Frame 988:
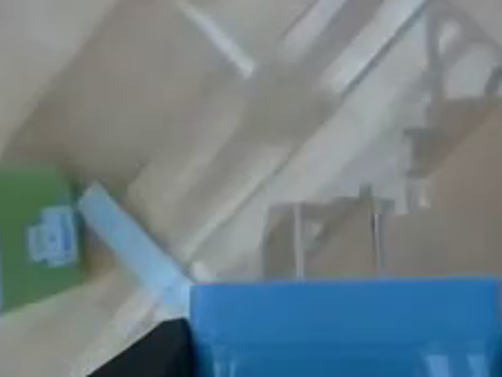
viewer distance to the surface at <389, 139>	15.3 cm
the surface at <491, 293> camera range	9.7 cm
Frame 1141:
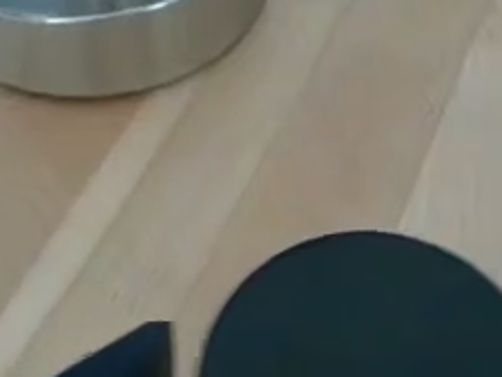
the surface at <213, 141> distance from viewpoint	23.9 cm
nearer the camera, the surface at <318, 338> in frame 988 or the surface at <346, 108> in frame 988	The surface at <318, 338> in frame 988
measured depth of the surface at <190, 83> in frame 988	16.6 cm
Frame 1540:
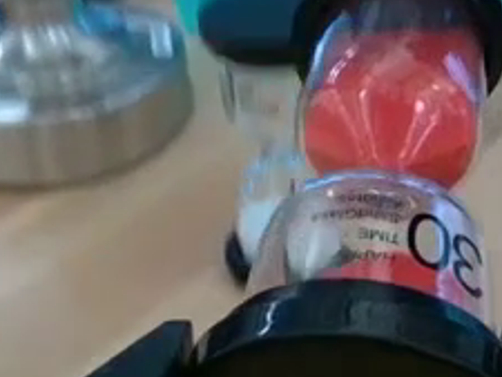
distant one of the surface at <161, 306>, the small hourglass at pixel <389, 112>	The surface at <161, 306>
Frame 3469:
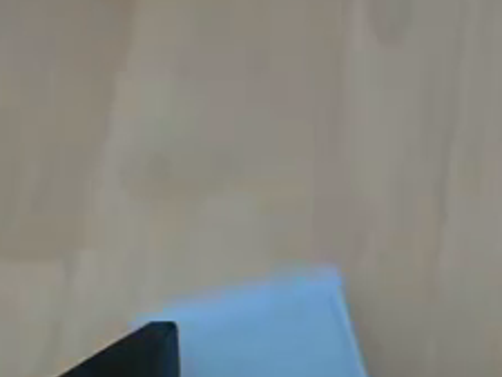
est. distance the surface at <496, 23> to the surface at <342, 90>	3.8 cm
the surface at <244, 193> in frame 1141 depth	22.8 cm
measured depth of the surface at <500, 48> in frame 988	14.6 cm
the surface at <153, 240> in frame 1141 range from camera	21.9 cm
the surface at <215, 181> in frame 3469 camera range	14.5 cm
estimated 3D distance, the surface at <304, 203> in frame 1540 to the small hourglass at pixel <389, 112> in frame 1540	2.9 cm
